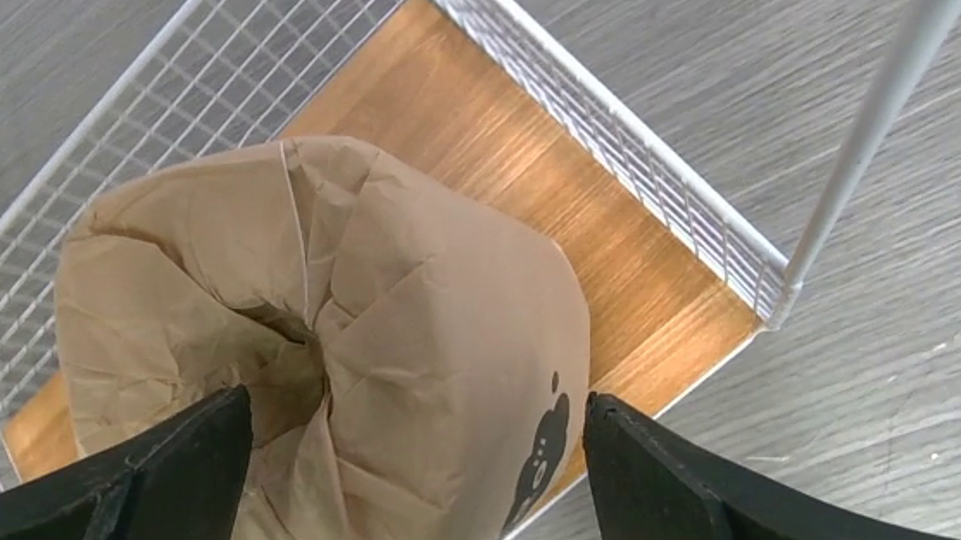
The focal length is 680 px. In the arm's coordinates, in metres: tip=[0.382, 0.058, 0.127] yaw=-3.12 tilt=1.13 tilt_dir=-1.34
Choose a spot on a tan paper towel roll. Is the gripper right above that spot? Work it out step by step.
Tan paper towel roll: pixel (423, 320)
Spot straight below the gripper: (412, 410)
Offset right in the image ≈ 0.012 m
Offset up in the image ≈ 0.015 m
Image right, in the arm's axes = (cos(yaw), sin(yaw)) = (cos(-3.12), sin(-3.12)) = (-1.000, -0.022)
Image up, in the arm's axes = (-sin(yaw), cos(yaw)) = (0.022, -1.000)
Move = offset right × image right + offset up × image up = 0.012 × (-1.000, -0.022) + 0.015 × (0.022, -1.000) = (-0.012, -0.015) m
New position = tip + move = (0.382, 0.058) + (-0.012, -0.015) = (0.370, 0.043) m
Length of the move = √((-0.012)² + (-0.015)²) = 0.019 m
Lined up (within 0.02 m)? 0.019 < 0.02, so yes
